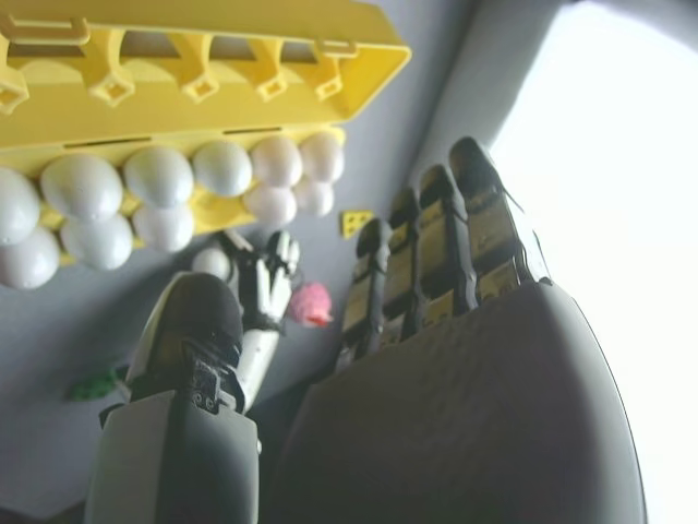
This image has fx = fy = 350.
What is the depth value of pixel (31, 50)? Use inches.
5.8
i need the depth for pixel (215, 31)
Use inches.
5.9
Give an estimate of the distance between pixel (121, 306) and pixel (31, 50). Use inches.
9.0
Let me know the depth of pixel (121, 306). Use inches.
12.6
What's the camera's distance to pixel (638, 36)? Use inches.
9.6
